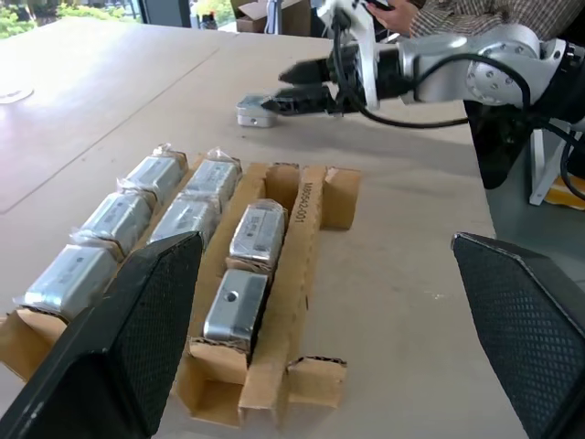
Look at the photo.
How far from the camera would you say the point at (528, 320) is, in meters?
0.07
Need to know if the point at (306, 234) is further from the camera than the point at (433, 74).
Nope
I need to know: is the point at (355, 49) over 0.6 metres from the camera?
Nope
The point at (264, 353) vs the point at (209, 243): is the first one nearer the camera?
Yep
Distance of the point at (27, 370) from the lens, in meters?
0.17
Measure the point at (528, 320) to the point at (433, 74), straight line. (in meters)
0.29
